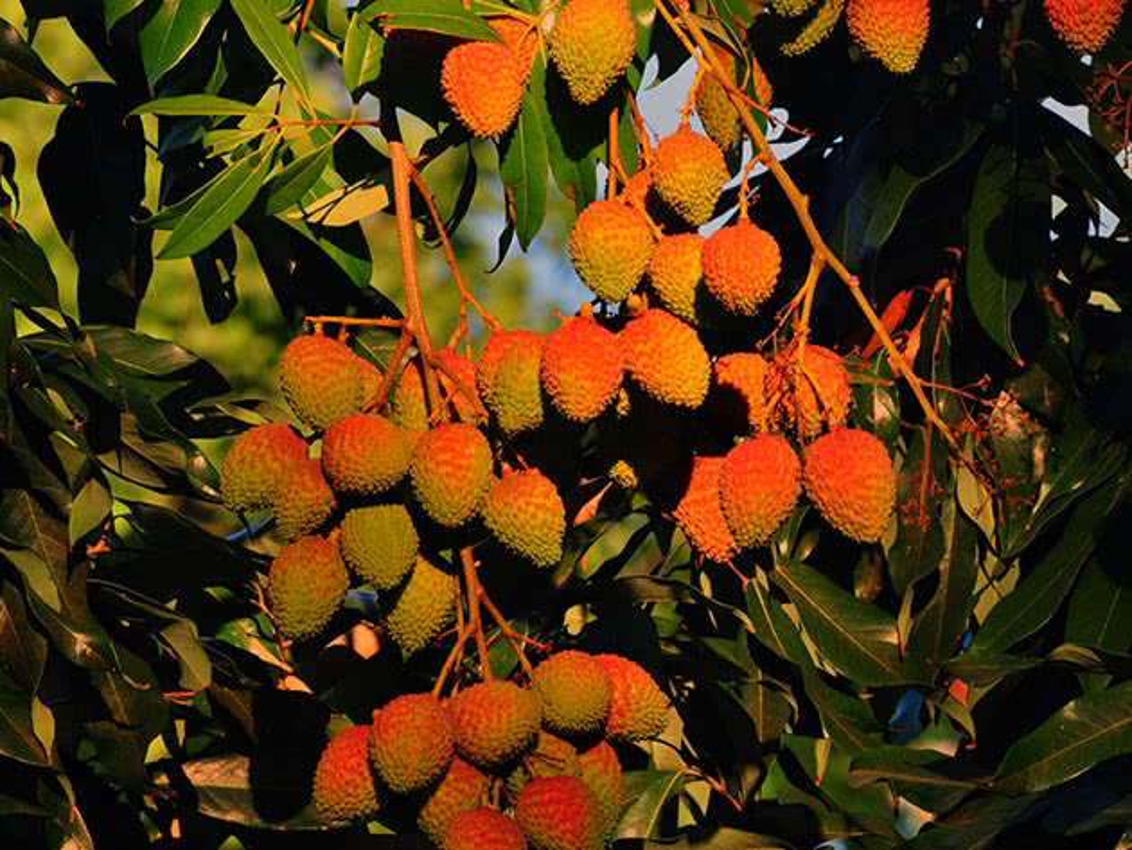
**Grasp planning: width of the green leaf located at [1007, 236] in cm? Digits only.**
2.7

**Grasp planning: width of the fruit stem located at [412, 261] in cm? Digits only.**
0.5

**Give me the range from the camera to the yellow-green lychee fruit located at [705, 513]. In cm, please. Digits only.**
73.6

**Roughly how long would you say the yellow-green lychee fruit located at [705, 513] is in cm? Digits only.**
3.4

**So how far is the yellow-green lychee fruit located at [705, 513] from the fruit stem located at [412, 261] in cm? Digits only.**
12.3

